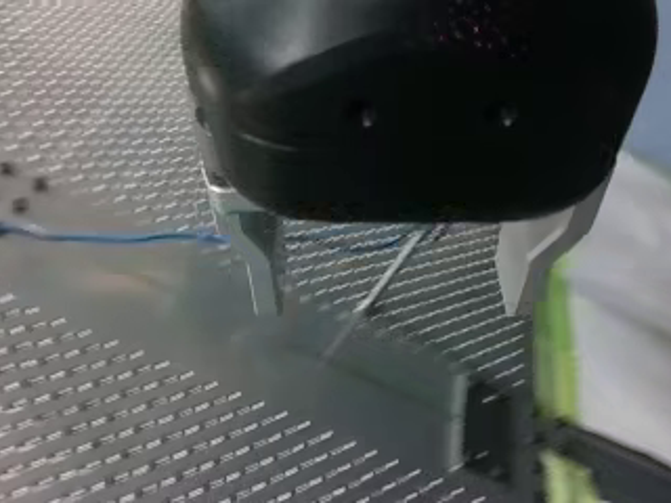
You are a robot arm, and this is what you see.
What is the distance between the camera and the thin post @ (378, 286)?
1: 30 centimetres 2: 59 centimetres 3: 16 centimetres
-> 2: 59 centimetres
Estimate the camera's range to the point at (439, 453).
1: 28 centimetres 2: 53 centimetres
-> 2: 53 centimetres
Which is the far one, the point at (447, 361) or the point at (116, 344)?
1: the point at (116, 344) 2: the point at (447, 361)
-> 2: the point at (447, 361)
Which is nearer to the camera, would you say: the point at (152, 147) or the point at (13, 208)?
1: the point at (152, 147) 2: the point at (13, 208)
-> 2: the point at (13, 208)
How far is the point at (19, 239) from where the picture was taken?
1: 50 centimetres 2: 94 centimetres
-> 1: 50 centimetres
What is the direct line distance between the thin post @ (378, 286) and the point at (19, 239)?
1: 30 centimetres 2: 115 centimetres 3: 59 centimetres
-> 1: 30 centimetres
How far is the point at (78, 292) from the point at (447, 361)?
1: 21 centimetres 2: 33 centimetres 3: 52 centimetres
-> 2: 33 centimetres
